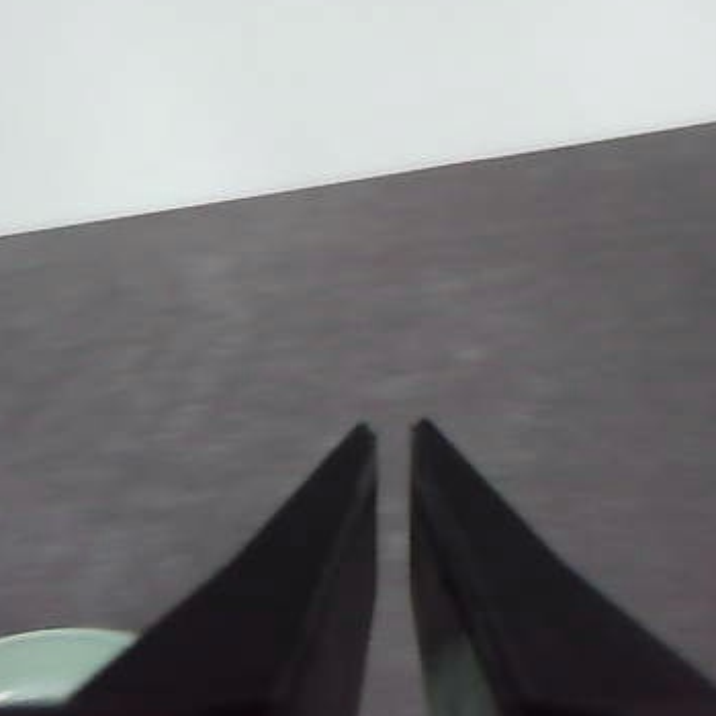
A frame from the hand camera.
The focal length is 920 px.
[INFO] claw tip to the green plate at [37, 665] distance: 290 millimeters
